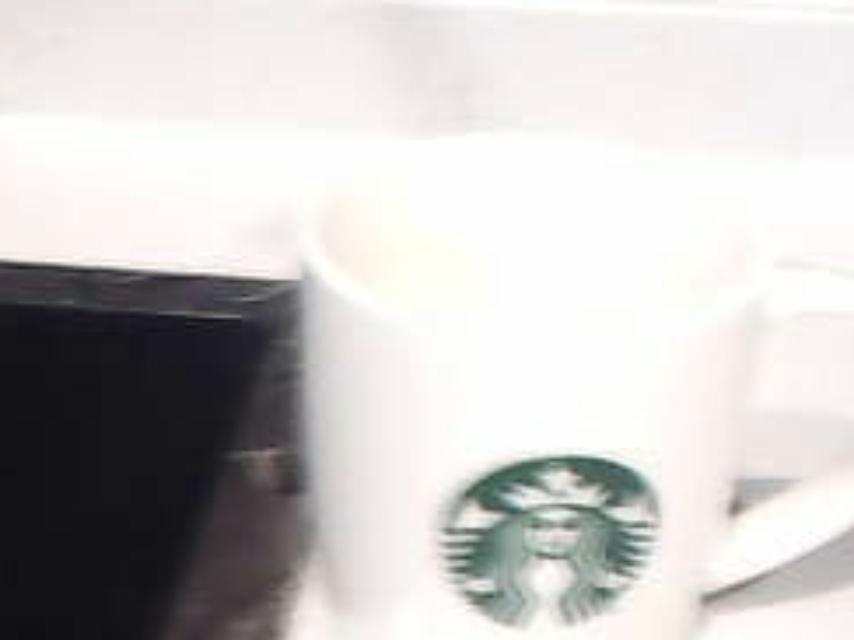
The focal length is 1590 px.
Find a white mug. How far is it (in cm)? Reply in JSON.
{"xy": [621, 274], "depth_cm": 32.3}
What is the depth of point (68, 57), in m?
0.549
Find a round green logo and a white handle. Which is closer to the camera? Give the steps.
Round green logo: pixel (544, 543), depth: about 28.3 cm
White handle: pixel (831, 501), depth: about 32.9 cm
Depths: 28.3 < 32.9
Answer: round green logo
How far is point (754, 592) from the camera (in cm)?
34.9
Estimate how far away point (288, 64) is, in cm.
54.0
